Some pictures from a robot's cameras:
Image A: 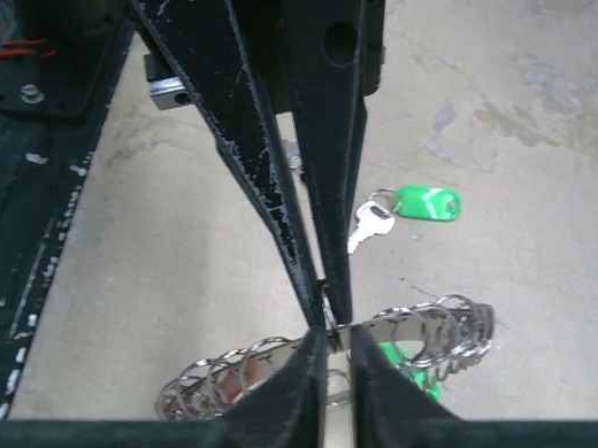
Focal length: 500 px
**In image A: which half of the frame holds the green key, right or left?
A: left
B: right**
B: right

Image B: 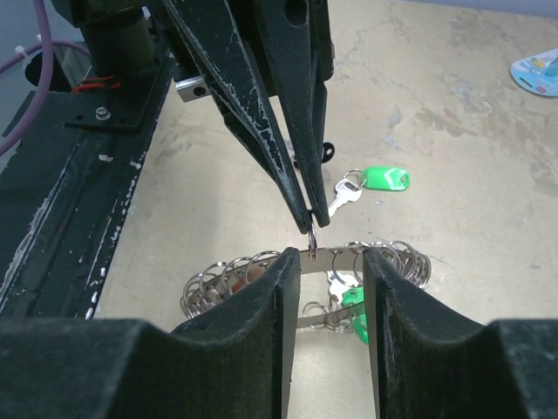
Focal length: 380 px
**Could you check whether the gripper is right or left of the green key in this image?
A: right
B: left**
B: left

